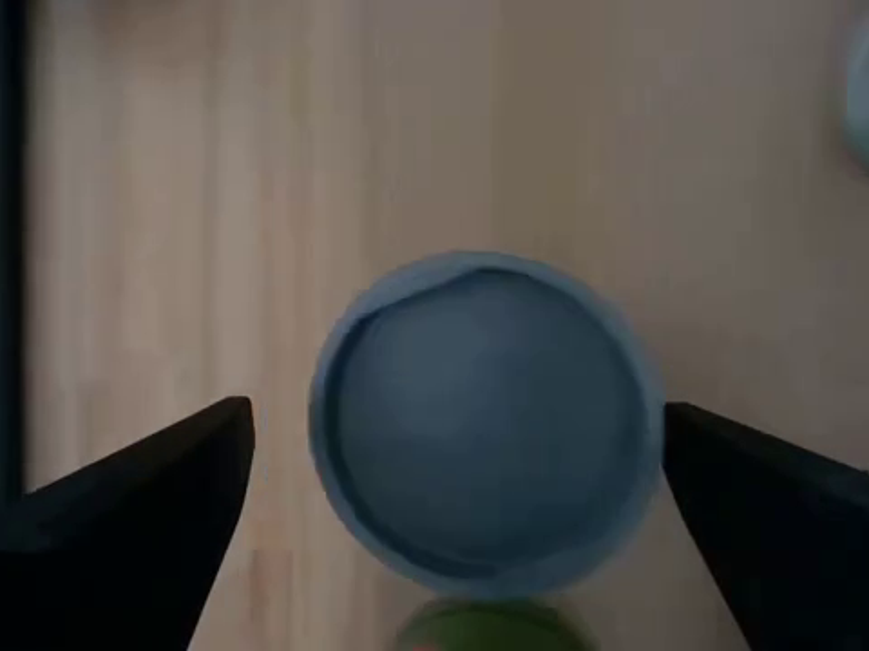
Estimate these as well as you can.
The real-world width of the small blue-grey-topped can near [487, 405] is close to 65 millimetres.
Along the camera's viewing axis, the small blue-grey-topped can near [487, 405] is 109 millimetres out.
